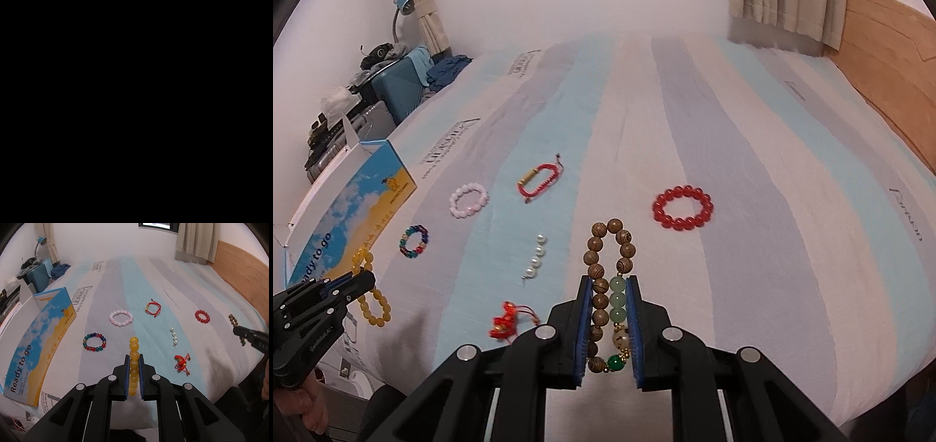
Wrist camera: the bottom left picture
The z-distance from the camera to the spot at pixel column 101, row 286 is 51.3 centimetres.
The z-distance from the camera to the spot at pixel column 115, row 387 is 6.9 centimetres.
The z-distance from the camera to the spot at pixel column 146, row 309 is 34.4 centimetres.
